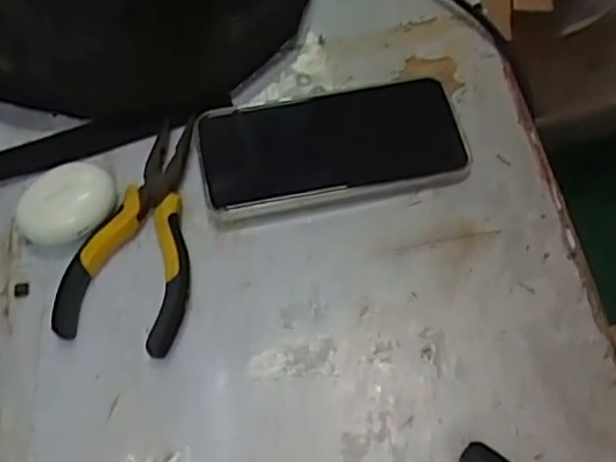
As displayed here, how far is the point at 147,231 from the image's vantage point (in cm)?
42.9

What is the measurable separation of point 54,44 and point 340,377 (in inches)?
11.83

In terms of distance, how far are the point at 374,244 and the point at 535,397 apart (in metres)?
0.125

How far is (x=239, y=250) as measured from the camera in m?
0.431

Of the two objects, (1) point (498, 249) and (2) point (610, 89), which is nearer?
(1) point (498, 249)

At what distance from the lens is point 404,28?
50.8cm

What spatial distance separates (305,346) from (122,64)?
10.54 inches

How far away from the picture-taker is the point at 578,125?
52.65 inches

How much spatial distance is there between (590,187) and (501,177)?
1045 mm

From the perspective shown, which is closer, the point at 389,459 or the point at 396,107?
the point at 389,459

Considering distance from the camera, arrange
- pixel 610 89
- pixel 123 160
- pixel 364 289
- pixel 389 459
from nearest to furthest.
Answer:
pixel 389 459, pixel 364 289, pixel 123 160, pixel 610 89

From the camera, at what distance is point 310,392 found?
14.93 inches

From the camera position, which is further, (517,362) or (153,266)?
(153,266)

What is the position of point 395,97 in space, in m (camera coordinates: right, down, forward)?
(0.058, -0.088, 0.473)

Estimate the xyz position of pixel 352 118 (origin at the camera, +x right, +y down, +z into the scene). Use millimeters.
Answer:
(30, -75, 474)

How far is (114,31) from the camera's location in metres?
0.493

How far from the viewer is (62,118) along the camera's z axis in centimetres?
46.4

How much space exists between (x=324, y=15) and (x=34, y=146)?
0.726 feet

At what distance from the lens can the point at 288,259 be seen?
1.396 ft

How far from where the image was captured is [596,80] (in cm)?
133.0

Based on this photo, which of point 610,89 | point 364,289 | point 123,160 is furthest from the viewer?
point 610,89

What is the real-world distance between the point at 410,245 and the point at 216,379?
0.138 meters

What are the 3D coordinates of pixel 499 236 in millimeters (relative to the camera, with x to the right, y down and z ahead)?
(114, 3, 425)
